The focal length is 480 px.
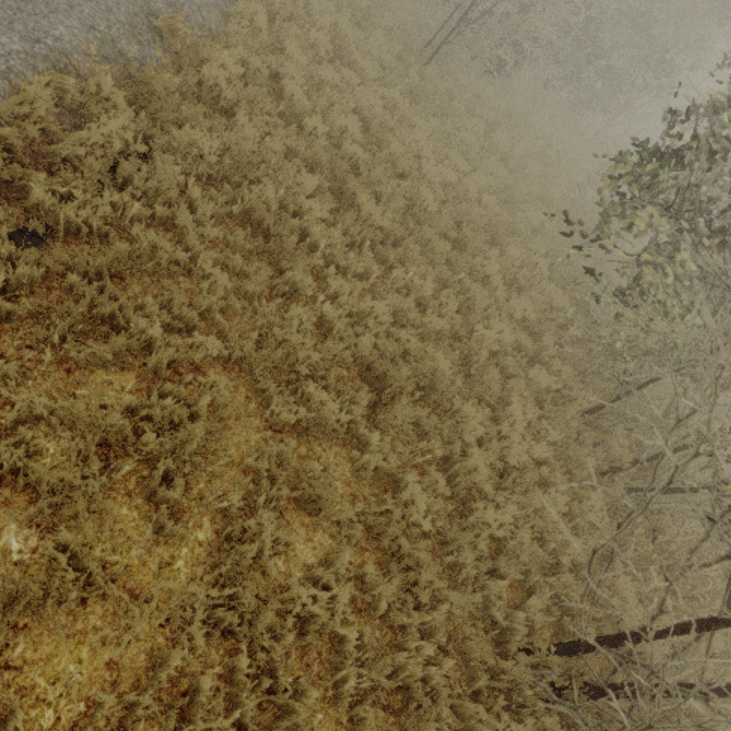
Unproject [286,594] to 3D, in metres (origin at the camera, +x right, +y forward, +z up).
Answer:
(-0.68, 4.36, -1.95)

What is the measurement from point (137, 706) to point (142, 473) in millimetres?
1659

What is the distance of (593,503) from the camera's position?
7666 millimetres

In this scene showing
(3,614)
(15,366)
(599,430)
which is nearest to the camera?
(3,614)

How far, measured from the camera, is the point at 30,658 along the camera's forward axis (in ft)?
11.3

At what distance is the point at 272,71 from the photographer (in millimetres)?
8589

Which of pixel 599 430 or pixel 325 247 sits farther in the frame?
pixel 599 430

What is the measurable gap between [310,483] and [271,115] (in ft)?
20.6

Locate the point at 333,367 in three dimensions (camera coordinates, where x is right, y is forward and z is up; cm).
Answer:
(-39, 580, 0)

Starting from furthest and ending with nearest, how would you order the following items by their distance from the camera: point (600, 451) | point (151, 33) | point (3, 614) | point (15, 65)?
point (600, 451) > point (151, 33) > point (15, 65) > point (3, 614)

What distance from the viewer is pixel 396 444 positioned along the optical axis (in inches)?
245

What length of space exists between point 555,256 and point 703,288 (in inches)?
207

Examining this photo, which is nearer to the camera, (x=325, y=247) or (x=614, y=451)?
(x=325, y=247)

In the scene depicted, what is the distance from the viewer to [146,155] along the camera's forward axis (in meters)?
6.07

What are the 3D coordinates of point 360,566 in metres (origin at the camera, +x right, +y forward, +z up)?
(-0.05, 5.28, -2.07)

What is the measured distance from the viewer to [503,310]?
30.9ft

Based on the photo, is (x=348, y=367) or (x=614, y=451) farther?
(x=614, y=451)

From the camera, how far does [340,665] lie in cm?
454

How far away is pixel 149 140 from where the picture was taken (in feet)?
18.4

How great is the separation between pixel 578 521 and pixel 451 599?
10.3 ft

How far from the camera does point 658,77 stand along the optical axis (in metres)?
21.2

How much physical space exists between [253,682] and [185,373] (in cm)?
279

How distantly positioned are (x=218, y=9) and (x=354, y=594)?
377 inches
